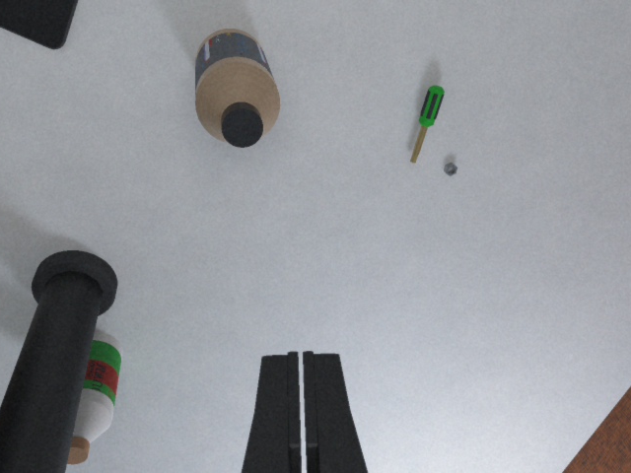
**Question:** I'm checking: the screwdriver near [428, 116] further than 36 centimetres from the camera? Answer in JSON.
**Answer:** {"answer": true}

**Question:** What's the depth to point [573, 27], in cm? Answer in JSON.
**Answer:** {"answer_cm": 54.6}

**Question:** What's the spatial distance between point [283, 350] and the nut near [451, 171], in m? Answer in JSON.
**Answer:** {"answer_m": 0.328}

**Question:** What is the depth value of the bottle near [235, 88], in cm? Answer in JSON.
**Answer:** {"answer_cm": 38.9}

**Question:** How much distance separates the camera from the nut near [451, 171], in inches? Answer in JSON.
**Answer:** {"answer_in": 24.2}

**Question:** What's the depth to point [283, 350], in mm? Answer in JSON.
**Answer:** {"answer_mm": 733}

